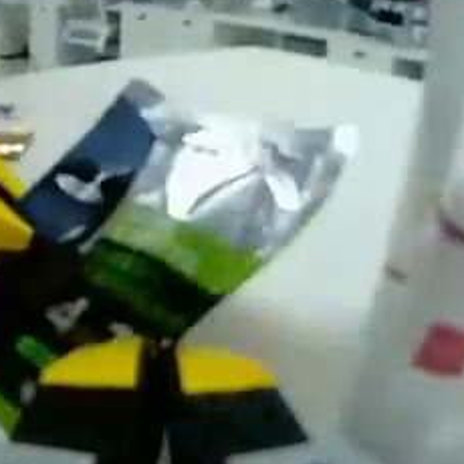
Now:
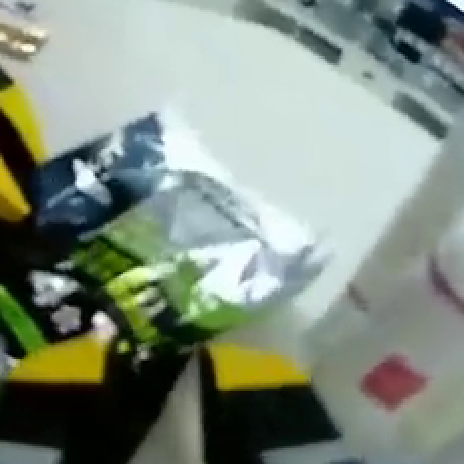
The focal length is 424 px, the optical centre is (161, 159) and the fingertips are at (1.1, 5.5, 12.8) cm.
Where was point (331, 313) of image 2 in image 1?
[378, 299]
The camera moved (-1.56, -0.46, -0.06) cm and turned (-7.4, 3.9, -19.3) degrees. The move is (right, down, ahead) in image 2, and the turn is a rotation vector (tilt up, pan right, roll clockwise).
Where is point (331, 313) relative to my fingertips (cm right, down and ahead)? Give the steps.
Same point in image 1: (378, 299)
Lens distortion: large, but it mostly cancels out here
With the camera's turn undone = (378, 299) rotated by (7.4, -3.9, 19.3) degrees = (290, 292)
Disparity in x = 290 − 331 = -41 px
Pixels from centre = 290 − 161 = 129 px
Depth = (focal length × move right − pixels from centre × move ahead) ÷ disparity = (424 × (-1.56) − 129 × (-0.06)) ÷ (-41) = (-661.44 − (-7.74)) ÷ (-41) = -653.7 ÷ (-41) = 15.9 cm
Right of the camera ≈ 7.2 cm
Down from the camera ≈ 6.5 cm
From the fingertips = (right, down, depth) − fingertips = (7.2, 6.5, 15.9) − (1.1, 5.5, 12.8) = (6.1, 1.0, 3.1) cm
Between the fingers? no
